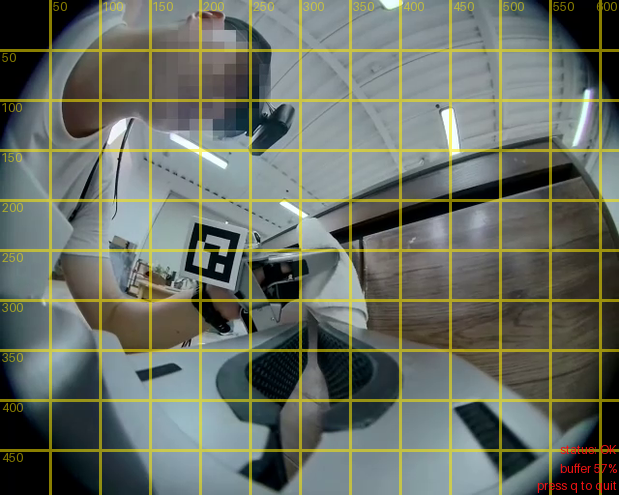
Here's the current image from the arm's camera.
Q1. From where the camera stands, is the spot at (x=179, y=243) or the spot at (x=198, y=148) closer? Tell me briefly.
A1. The spot at (x=198, y=148) is in front.

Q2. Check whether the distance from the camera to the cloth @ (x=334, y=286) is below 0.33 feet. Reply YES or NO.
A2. NO

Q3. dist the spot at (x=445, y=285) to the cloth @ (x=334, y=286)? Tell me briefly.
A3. Straight line: 0.4 feet.

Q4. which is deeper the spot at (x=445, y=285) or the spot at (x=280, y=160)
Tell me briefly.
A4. The spot at (x=280, y=160), by depth.

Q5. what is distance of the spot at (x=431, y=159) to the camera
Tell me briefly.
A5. About 5.5 feet.

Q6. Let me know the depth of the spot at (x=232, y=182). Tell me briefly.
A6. About 9.8 feet.

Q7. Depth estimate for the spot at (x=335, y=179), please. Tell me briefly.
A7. Maybe 9.2 feet.

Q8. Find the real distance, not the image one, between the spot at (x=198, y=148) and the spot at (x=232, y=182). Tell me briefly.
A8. About 4.0 feet, straight-line.

